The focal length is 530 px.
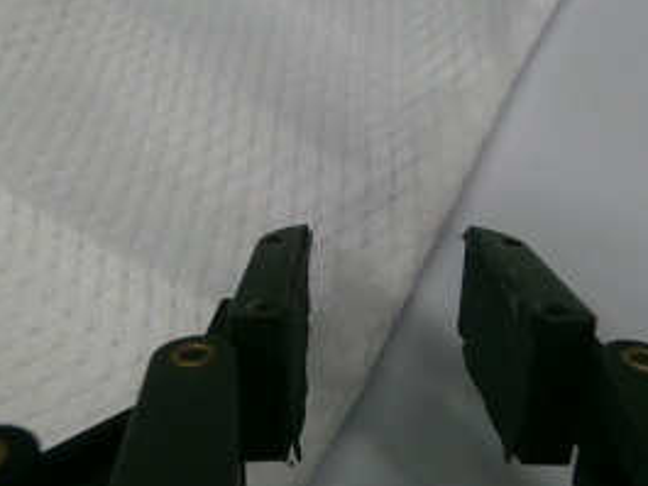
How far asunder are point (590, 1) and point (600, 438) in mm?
149

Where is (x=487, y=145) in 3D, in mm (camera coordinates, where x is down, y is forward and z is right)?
(-26, 140, 44)

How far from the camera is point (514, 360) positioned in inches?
2.90

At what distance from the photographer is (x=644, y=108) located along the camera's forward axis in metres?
0.143

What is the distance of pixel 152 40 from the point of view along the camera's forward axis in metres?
0.163

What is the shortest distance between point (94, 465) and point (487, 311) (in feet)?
0.194

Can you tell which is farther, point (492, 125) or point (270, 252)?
point (492, 125)

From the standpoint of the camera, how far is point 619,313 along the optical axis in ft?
0.382

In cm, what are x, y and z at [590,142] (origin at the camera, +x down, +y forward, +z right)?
(-2.7, 13.8, 7.1)

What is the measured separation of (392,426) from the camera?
0.367 ft

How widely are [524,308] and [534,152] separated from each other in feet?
0.257

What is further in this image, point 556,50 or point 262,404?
point 556,50

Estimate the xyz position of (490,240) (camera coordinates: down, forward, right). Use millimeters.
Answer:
(0, 93, 29)

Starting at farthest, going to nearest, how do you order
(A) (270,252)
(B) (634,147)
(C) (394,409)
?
(B) (634,147)
(C) (394,409)
(A) (270,252)

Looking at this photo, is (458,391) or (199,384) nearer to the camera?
(199,384)

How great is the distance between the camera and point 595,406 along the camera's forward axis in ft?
0.213

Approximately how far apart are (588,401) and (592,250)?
6.7 centimetres

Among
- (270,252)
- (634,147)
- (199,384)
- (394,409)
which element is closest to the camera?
(199,384)

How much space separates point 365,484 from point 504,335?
1.90 inches

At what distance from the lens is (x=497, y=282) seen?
0.082 meters

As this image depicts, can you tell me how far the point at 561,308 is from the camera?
7.1 centimetres

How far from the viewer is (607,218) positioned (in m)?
0.127

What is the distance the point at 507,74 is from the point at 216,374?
0.127 meters
